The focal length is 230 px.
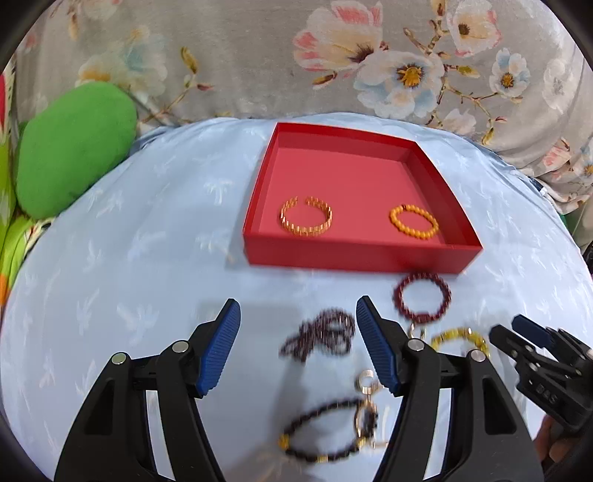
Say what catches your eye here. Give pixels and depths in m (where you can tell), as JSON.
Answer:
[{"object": "orange bead bracelet", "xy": [414, 223]}, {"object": "gold bangle", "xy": [306, 216]}, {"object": "dark red bead bracelet", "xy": [423, 299]}, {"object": "tangled purple bead strand", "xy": [322, 334]}, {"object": "green cushion", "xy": [70, 148]}, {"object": "red tray", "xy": [356, 256], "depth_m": 0.193}]

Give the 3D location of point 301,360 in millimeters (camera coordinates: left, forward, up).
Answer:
(-4, 160, -93)

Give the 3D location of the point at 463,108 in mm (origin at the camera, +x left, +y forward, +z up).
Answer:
(-439, 405, 351)

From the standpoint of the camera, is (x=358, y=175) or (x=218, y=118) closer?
(x=358, y=175)

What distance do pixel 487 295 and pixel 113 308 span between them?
0.413m

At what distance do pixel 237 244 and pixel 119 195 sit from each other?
225 mm

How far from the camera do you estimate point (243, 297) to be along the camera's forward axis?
191 millimetres

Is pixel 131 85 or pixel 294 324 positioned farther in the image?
pixel 131 85

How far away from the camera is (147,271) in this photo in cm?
19.7

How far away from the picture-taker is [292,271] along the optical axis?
211mm

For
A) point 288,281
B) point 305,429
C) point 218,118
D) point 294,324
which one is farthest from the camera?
point 218,118

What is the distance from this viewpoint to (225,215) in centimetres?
25.4

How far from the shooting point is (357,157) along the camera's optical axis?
0.359 metres

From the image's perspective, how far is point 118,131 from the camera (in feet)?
1.066

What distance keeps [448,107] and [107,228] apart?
2.460 ft

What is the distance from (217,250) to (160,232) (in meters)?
0.080

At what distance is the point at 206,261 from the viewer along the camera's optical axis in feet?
0.694

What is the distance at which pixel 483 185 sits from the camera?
35.8 centimetres
